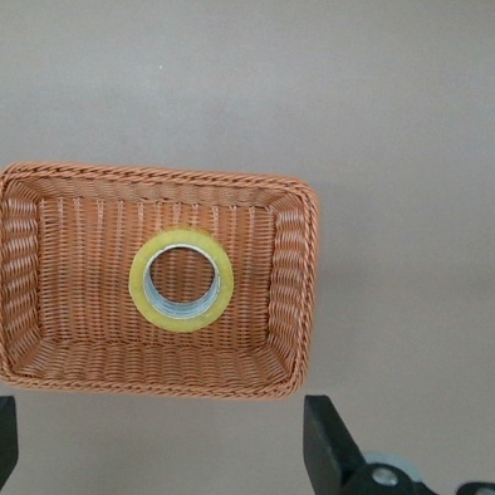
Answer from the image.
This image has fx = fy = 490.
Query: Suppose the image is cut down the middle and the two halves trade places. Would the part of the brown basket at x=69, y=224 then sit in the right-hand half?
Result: yes
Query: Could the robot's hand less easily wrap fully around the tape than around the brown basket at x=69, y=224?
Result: no
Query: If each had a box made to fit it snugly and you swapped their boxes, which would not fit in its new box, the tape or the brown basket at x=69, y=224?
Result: the brown basket
